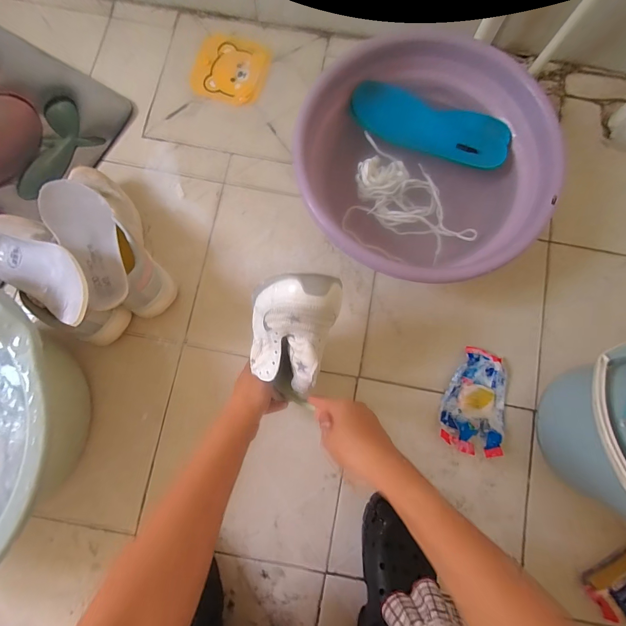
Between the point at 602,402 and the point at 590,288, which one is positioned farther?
the point at 590,288

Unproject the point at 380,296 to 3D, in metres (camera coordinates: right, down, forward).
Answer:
(0.117, -0.028, 0.567)

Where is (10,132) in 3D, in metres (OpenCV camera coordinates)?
(-0.546, -0.326, 0.592)

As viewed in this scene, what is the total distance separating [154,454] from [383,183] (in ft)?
1.856

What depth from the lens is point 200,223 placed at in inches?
22.93

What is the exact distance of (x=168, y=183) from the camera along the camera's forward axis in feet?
1.948

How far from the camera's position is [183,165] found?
598mm

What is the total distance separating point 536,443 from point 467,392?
142 mm

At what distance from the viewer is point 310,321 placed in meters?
0.344

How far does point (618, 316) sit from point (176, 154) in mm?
832

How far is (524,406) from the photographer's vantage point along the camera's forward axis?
55.3 centimetres

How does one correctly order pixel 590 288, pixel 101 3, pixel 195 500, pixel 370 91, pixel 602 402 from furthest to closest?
pixel 101 3
pixel 590 288
pixel 370 91
pixel 602 402
pixel 195 500

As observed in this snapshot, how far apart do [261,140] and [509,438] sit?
26.76 inches

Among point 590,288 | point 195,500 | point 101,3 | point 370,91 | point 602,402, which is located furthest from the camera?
point 101,3

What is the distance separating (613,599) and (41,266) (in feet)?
3.054

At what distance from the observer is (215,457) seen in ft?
1.088

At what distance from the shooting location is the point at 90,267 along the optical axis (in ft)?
1.475

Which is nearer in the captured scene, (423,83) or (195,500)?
(195,500)

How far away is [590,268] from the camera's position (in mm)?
577

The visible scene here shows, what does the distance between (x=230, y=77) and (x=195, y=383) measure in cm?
58.0

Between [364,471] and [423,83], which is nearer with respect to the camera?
[364,471]

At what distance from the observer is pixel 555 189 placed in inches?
18.01

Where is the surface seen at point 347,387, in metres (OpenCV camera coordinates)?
(0.057, 0.125, 0.549)
